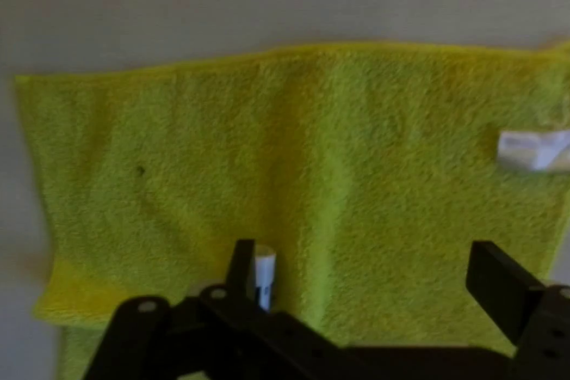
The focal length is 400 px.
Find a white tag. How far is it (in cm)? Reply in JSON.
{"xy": [536, 151], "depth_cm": 19.0}
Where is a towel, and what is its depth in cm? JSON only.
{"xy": [313, 148], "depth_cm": 20.7}
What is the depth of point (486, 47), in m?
0.183
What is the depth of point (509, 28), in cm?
18.0
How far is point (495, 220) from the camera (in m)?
0.206
